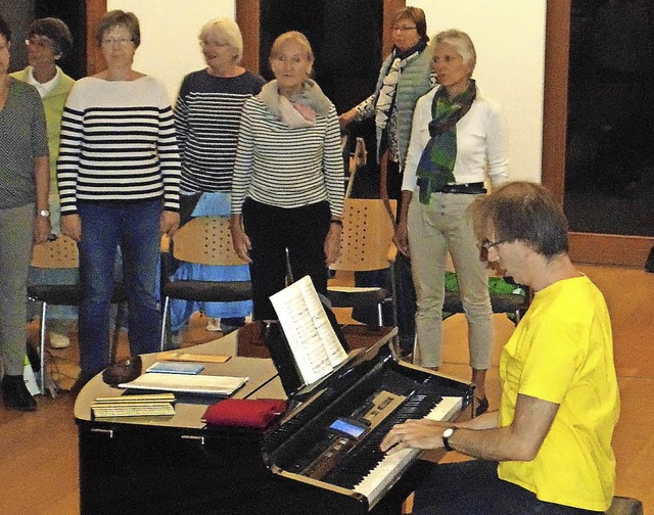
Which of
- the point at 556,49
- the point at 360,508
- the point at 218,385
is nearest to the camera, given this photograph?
the point at 360,508

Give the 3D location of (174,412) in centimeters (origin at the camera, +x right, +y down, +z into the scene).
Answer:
(-34, 34, 253)

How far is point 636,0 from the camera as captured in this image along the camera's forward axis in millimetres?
7664

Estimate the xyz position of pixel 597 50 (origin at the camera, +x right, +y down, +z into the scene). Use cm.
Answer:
(185, -141, 782)

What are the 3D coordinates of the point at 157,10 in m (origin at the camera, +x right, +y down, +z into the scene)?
(-1.24, -1.80, 8.37)

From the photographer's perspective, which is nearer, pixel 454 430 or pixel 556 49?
pixel 454 430

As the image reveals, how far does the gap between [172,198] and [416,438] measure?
7.77ft

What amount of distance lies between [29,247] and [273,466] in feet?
8.53

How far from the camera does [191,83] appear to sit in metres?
5.32

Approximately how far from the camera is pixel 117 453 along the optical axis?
2465 millimetres

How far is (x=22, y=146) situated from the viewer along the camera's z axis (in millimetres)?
4578

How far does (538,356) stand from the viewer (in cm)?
232

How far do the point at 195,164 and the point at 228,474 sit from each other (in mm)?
3095

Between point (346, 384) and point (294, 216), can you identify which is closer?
point (346, 384)

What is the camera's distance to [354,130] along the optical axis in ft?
26.9

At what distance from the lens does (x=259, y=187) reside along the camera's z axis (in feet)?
14.7

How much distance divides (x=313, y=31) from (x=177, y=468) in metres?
6.26

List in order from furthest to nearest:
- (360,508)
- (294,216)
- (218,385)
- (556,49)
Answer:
(556,49) > (294,216) > (218,385) > (360,508)

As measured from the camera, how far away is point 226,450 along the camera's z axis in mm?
2383

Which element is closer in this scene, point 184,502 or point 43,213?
point 184,502

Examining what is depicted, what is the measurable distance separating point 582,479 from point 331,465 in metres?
0.54

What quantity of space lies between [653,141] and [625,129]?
20 centimetres

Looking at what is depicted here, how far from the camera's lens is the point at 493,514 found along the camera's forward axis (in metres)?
2.46
